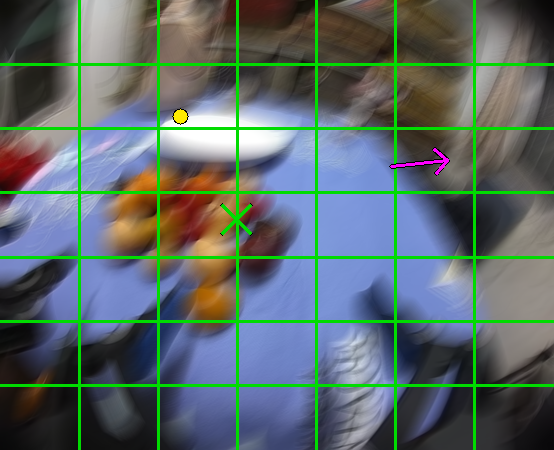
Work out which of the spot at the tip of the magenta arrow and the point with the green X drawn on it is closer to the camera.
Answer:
point with the green X drawn on it
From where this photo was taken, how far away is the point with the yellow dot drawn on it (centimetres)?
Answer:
38.6
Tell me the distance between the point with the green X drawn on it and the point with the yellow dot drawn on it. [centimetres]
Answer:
33.0
